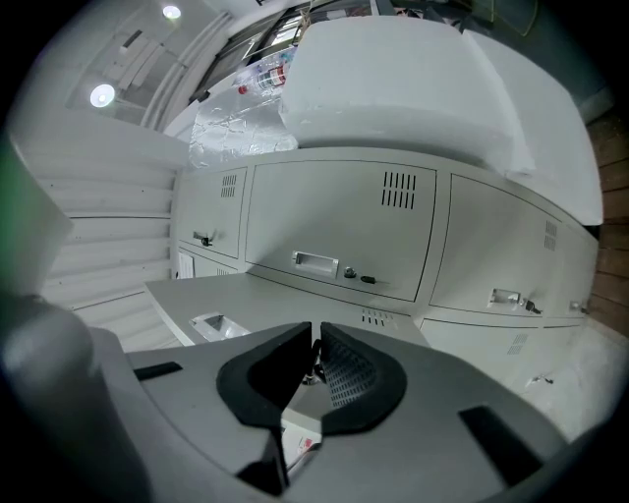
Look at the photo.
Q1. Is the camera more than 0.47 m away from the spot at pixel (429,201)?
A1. No

